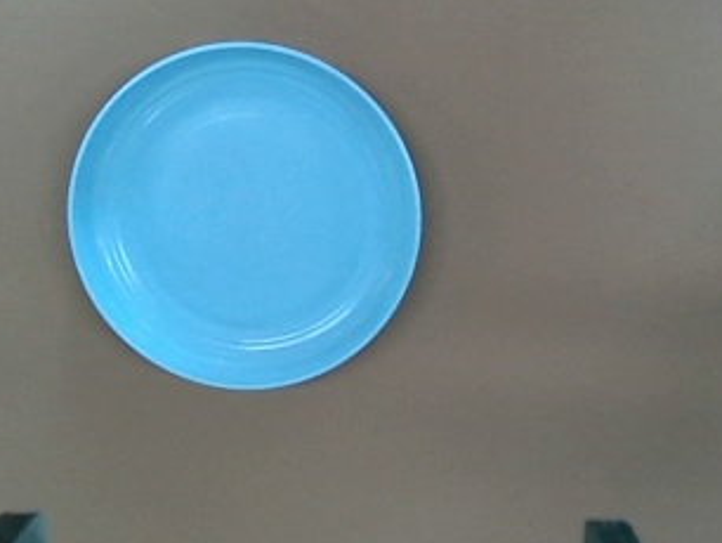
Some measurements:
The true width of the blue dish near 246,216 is 20.2 centimetres.
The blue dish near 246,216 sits 53.7 centimetres from the camera.
